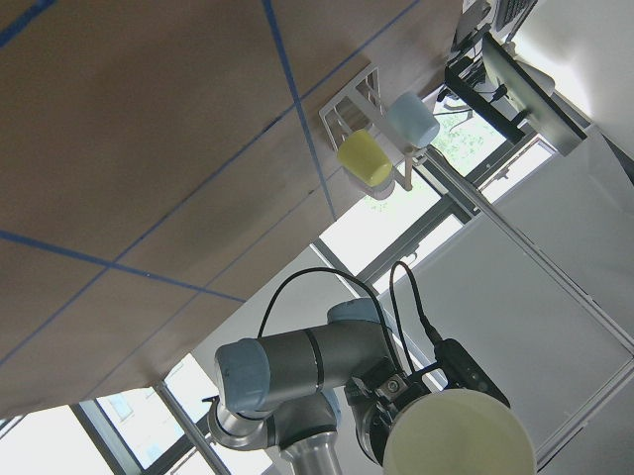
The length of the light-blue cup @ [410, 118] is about 9.5 centimeters.
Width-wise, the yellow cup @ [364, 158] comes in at 6.8 centimeters.
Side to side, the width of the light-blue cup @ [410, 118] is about 6.5 centimeters.
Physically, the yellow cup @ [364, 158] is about 9.9 centimeters in length.
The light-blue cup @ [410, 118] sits 81.3 centimeters from the camera.
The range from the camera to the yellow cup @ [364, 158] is 81.1 centimeters.
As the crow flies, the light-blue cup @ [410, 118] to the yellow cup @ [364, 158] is 10.9 centimeters.
